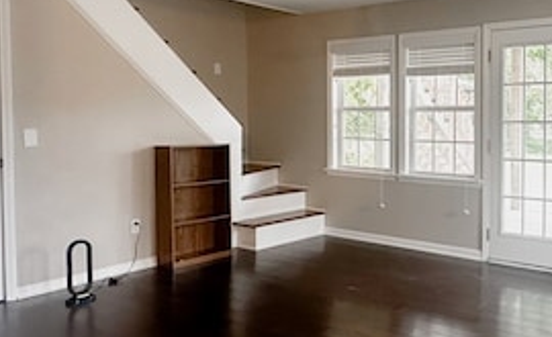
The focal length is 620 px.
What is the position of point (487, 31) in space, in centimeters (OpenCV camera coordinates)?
(194, -127, 554)

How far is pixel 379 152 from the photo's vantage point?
21.8 ft

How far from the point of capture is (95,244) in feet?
18.3

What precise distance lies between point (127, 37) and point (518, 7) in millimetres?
3346

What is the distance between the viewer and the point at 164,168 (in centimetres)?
591

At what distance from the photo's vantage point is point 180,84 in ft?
20.2

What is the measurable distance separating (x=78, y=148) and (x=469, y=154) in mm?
3368

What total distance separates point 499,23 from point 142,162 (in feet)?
11.2

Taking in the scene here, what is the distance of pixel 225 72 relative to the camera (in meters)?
7.93

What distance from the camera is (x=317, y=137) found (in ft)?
23.7

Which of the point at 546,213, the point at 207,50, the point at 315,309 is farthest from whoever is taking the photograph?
the point at 207,50

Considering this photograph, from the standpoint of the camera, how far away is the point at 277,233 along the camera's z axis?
663cm

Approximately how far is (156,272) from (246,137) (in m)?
2.78

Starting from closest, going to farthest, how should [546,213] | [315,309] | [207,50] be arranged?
[315,309] < [546,213] < [207,50]

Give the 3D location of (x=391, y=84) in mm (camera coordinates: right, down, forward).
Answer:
(1210, -869, 6435)

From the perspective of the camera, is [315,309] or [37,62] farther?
[37,62]

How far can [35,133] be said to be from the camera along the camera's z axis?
5.22 metres

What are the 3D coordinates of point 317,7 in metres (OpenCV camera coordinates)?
(0.49, -1.72, 6.89)

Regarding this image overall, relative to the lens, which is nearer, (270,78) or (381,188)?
(381,188)

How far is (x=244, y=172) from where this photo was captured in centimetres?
737

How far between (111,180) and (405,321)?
290cm

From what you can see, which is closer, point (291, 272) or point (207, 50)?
point (291, 272)

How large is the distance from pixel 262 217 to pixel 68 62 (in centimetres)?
244
